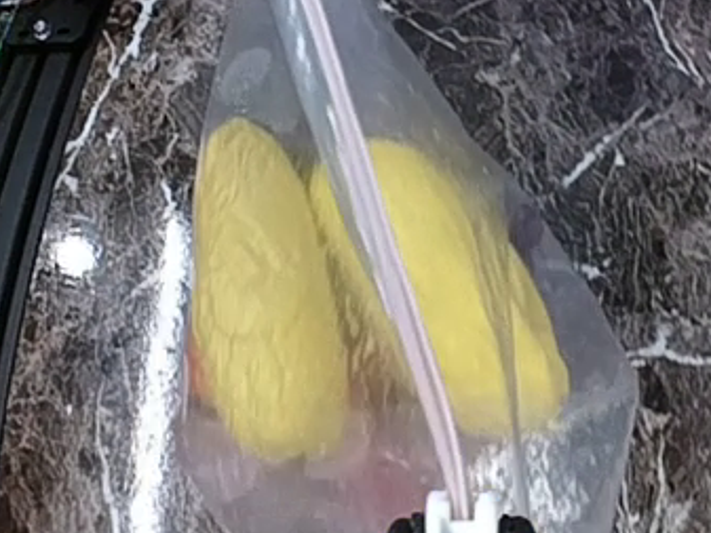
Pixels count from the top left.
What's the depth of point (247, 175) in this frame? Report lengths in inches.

9

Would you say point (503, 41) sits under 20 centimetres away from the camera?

No

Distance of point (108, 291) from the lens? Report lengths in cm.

41

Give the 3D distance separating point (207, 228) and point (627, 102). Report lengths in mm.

316

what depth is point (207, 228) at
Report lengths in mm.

230

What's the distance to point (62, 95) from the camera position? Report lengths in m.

0.47

